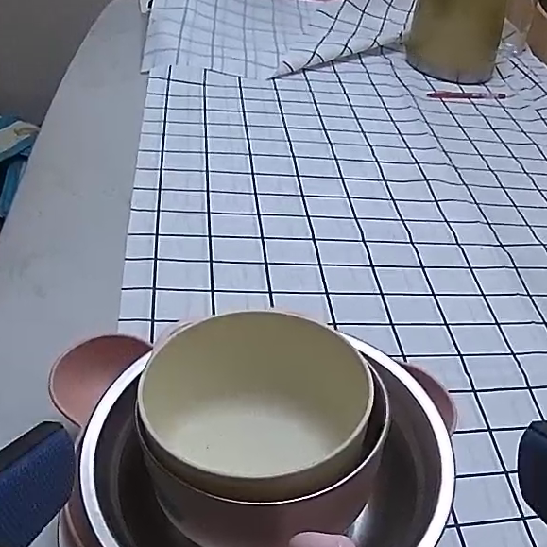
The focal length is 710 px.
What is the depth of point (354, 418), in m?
0.323
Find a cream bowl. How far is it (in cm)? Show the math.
Position in the image: (255, 407)
Edge pixels: (137, 406), (372, 406)
Size in pixels = 372 - 137 = 235 px
Real size ≈ 11.1 cm
Distance = focal length · real size / size in pixels = 710 · 11.1 / 235 = 33.5 cm
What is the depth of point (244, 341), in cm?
36.2
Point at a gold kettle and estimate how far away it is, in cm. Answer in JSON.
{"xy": [459, 7], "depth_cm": 97.9}
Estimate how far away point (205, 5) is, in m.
1.045
